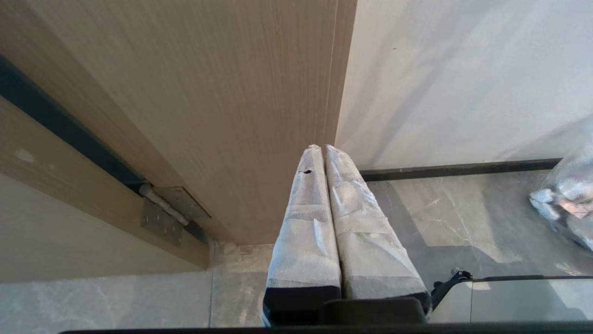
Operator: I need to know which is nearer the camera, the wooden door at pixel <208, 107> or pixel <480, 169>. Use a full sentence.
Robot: Comparing the wooden door at pixel <208, 107> and pixel <480, 169>, the smaller distance from the camera belongs to the wooden door at pixel <208, 107>.
